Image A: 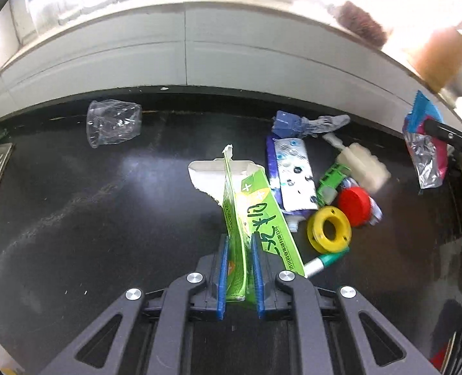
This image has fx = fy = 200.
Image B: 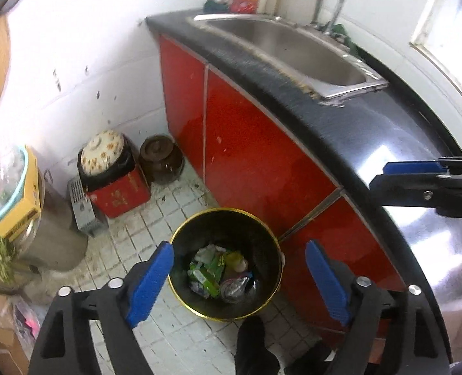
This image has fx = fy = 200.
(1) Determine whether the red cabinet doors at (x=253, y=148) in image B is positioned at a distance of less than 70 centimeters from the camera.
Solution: Yes
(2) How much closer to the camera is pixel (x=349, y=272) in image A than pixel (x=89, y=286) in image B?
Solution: 48.4 centimeters
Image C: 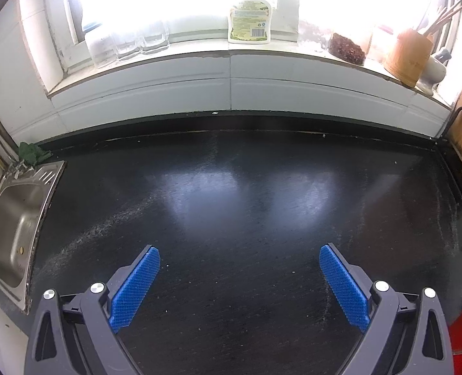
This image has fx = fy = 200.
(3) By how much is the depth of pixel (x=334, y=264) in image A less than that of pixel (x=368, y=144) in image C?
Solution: 17.9 centimeters
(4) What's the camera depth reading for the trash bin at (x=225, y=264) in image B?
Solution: 58.2 centimeters
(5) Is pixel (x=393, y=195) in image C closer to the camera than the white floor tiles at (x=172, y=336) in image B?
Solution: Yes
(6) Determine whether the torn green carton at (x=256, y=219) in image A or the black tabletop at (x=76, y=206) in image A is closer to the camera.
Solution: The torn green carton
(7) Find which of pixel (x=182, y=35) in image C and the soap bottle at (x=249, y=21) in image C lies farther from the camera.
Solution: Pixel (x=182, y=35) in image C
